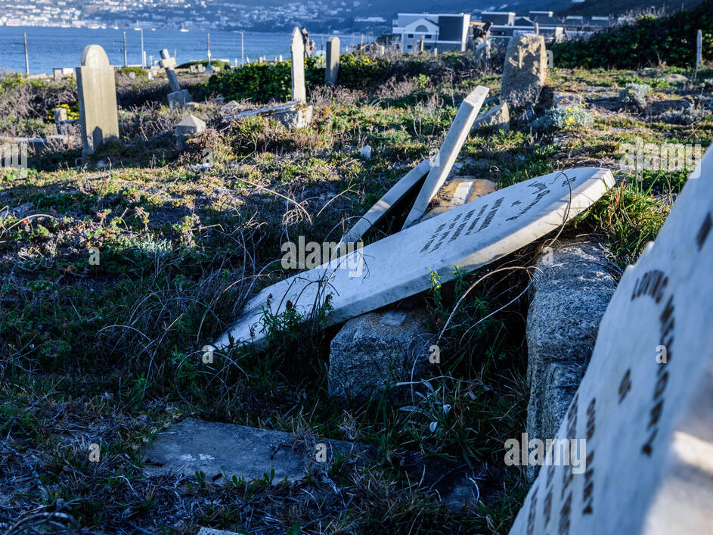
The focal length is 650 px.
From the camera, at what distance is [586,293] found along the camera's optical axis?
10.5 feet

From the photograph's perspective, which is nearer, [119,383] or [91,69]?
[119,383]

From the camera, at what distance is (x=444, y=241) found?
4371 mm

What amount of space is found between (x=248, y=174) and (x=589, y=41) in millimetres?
12572

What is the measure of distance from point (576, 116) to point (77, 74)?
28.9 feet

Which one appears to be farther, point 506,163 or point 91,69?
point 91,69

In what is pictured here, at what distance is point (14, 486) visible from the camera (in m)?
2.73

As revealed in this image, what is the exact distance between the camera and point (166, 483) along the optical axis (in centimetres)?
285

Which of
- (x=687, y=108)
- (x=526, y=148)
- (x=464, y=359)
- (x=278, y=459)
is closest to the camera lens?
(x=278, y=459)

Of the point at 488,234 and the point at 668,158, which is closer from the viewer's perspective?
the point at 488,234

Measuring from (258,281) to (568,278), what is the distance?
3017mm

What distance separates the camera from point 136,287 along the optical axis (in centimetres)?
546

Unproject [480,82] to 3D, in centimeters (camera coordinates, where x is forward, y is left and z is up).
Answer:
(1509, -282, 422)

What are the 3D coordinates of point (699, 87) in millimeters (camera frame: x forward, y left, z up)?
(11690, -5956, 3118)

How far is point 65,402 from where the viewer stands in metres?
3.56

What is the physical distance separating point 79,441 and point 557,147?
6.12 metres

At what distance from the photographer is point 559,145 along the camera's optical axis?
7572 mm

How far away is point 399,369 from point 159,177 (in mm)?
6214

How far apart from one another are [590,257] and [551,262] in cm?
21

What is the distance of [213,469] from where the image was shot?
302cm

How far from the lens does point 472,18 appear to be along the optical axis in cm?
7551

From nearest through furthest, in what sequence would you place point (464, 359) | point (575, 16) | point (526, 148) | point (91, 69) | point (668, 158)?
point (464, 359)
point (668, 158)
point (526, 148)
point (91, 69)
point (575, 16)

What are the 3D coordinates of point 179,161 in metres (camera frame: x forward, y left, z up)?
(10.28, 2.84, 1.69)
